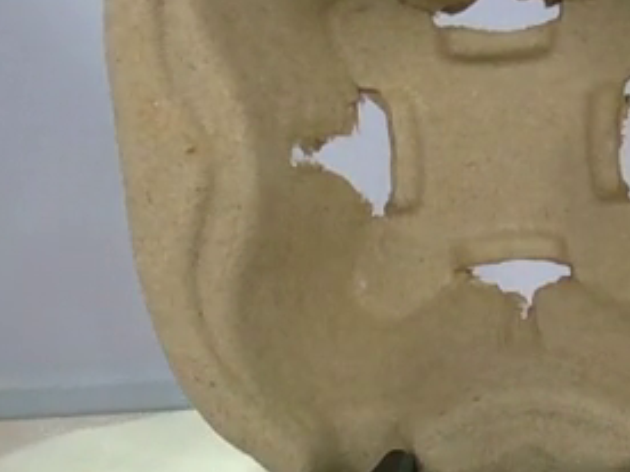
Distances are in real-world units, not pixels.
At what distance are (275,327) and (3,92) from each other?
0.448 metres

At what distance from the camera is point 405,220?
0.170 m

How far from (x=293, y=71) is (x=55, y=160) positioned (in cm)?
46.2

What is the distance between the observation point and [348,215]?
16.6 cm

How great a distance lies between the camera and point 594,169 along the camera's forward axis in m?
0.160

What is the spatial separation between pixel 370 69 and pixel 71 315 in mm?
565

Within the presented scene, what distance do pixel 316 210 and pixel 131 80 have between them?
3.3cm

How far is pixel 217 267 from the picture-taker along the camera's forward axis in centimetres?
14.2

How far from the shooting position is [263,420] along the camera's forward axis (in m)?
0.143

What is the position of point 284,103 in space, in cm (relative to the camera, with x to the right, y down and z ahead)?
(-0.4, -1.9, 15.3)

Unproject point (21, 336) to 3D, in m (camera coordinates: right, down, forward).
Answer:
(-0.193, 0.070, 0.720)

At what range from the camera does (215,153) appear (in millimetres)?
142

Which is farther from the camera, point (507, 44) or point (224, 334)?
point (507, 44)

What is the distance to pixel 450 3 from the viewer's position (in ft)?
0.544

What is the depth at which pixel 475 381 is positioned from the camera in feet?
0.471

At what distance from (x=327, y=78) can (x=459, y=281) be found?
0.039 m

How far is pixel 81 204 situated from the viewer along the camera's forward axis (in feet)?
2.051

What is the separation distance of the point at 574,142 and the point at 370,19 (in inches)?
1.52

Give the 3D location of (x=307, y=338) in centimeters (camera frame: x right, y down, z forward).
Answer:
(-0.1, 1.6, 15.3)

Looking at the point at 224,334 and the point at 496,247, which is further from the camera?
the point at 496,247
